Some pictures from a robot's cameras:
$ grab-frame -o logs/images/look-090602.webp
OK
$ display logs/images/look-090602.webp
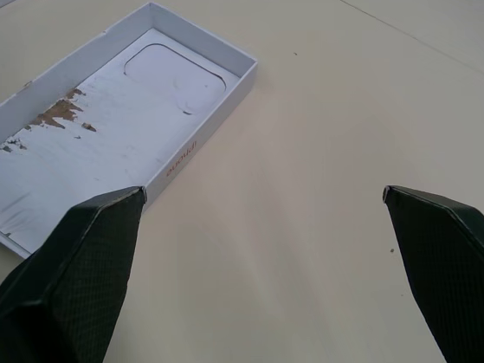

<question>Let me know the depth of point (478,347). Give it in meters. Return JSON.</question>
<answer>{"result_m": 0.061}</answer>
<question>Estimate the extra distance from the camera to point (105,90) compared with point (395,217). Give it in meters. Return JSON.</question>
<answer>{"result_m": 0.145}</answer>
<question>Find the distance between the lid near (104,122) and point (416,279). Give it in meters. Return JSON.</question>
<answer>{"result_m": 0.207}</answer>
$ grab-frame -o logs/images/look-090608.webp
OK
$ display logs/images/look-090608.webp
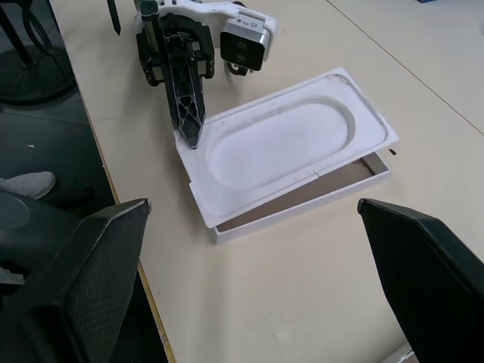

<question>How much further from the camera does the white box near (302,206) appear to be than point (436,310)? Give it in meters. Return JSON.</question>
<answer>{"result_m": 0.187}</answer>
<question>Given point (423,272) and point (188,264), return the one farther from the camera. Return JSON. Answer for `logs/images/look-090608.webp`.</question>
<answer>{"result": "point (188,264)"}</answer>
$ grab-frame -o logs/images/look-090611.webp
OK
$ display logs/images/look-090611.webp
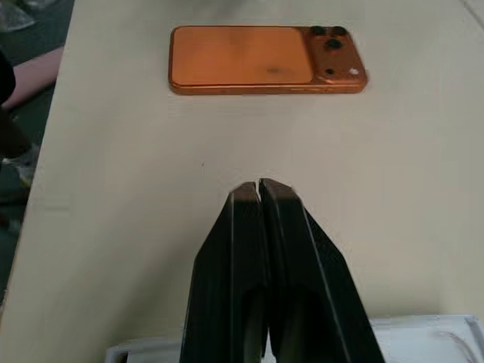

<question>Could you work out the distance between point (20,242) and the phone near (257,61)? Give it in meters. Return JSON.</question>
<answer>{"result_m": 0.202}</answer>
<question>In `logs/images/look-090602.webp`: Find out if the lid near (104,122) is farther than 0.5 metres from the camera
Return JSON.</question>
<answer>{"result": false}</answer>
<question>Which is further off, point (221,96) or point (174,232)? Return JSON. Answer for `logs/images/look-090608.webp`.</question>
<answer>{"result": "point (221,96)"}</answer>
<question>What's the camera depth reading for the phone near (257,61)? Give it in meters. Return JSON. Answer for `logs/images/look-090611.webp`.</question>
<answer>{"result_m": 0.238}</answer>
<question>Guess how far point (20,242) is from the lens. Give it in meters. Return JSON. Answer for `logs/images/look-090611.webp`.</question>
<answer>{"result_m": 0.169}</answer>
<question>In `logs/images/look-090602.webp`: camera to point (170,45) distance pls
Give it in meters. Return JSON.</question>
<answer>{"result_m": 0.272}</answer>
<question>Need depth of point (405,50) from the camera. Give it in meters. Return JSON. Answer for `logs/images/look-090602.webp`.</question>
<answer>{"result_m": 0.330}</answer>
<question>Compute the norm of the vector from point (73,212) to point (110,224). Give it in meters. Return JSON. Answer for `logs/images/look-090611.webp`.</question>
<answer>{"result_m": 0.025}</answer>
